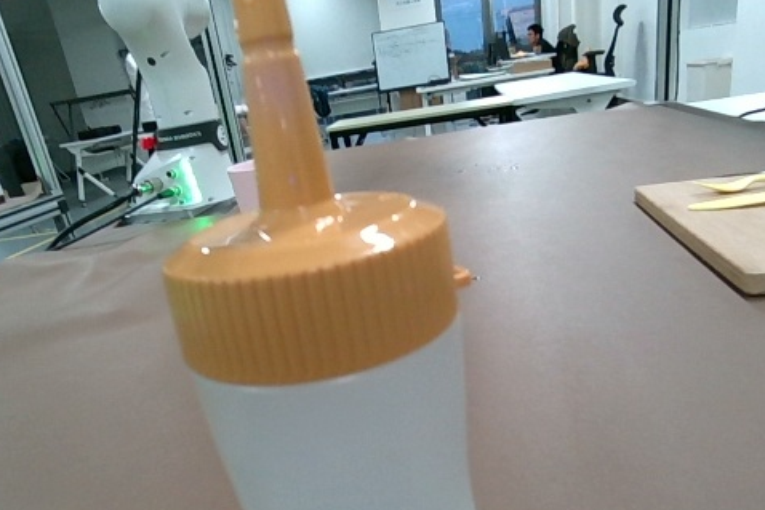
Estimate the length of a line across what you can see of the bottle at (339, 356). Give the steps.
True size ≈ 4.5 cm
Opposite edges: (194, 378), (460, 339)
Apparent size = √((460 − 194)² + (378 − 339)²) = 269 px
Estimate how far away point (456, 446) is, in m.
0.12
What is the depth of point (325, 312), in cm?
8.6
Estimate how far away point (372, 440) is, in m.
0.10
